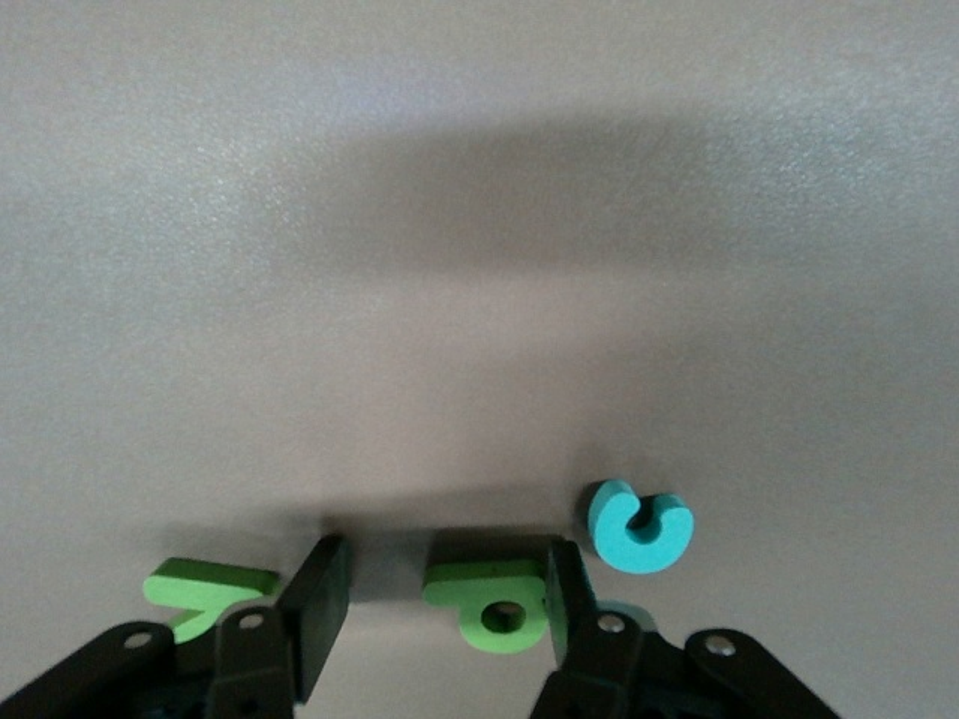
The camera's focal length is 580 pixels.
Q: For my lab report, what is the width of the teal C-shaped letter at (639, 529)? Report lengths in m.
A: 0.026 meters
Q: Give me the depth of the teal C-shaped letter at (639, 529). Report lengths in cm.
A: 15.2 centimeters
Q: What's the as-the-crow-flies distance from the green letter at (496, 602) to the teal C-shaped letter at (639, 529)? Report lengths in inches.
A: 1.7 inches
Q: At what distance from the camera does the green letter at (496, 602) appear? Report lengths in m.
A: 0.157 meters
